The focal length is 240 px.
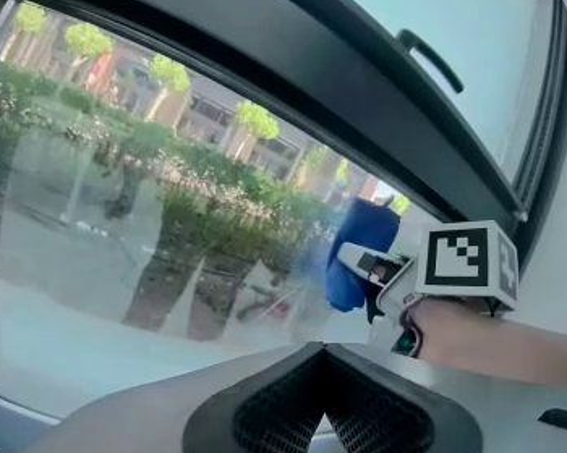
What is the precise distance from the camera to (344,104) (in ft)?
0.69

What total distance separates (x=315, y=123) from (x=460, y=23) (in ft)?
1.01

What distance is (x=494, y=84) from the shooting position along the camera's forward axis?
0.31 meters

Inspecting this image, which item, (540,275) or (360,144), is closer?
(360,144)

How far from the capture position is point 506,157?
389 millimetres

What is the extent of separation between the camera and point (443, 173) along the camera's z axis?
27.6 cm

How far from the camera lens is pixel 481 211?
32.9 cm

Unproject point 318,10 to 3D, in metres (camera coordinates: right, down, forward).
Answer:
(0.025, -0.189, 0.171)

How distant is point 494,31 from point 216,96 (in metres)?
0.50

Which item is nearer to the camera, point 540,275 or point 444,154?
point 444,154

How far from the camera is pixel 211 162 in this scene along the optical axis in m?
0.29

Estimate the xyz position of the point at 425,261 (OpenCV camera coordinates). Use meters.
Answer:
(0.115, 0.029, 0.179)

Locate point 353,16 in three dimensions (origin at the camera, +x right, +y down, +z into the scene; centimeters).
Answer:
(5.6, -18.4, 16.9)

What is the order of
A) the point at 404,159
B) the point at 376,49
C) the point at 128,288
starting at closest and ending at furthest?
the point at 376,49
the point at 404,159
the point at 128,288

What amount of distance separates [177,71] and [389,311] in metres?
0.33

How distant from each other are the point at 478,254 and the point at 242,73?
0.27 meters

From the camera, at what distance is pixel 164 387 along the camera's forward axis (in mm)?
70

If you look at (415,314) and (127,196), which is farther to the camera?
(127,196)

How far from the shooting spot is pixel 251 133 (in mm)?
292

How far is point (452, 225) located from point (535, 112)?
523 millimetres

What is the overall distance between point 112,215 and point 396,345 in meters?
0.34

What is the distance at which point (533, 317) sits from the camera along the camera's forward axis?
0.33 metres

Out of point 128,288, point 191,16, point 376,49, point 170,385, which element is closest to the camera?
point 170,385
